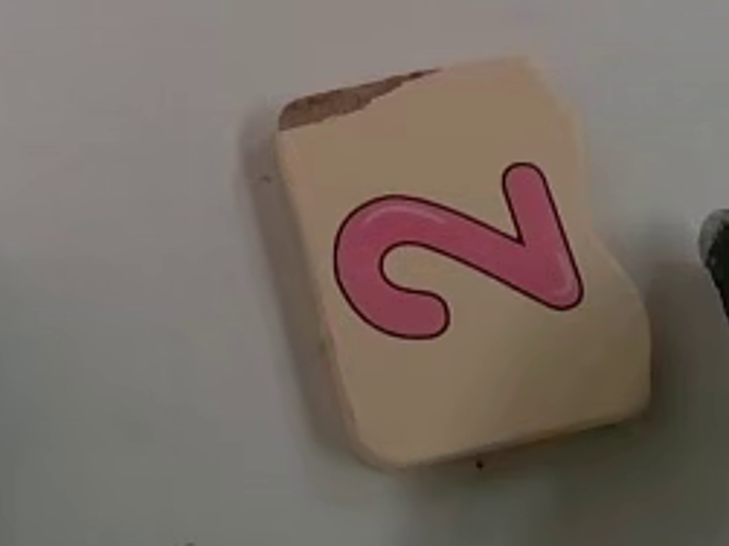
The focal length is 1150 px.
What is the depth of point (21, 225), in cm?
10.6
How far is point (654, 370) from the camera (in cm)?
10.1
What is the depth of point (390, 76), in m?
0.113
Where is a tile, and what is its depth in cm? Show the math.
Position in the image: (483, 320)
Endpoints: (421, 72), (511, 442)
Apparent span = √((511 - 421)² + (442 - 72)²) = 381 px
Physical span ≈ 3.5 cm
Depth = focal length × physical span / apparent span = 1150 × 3.5 / 381 = 10.6 cm
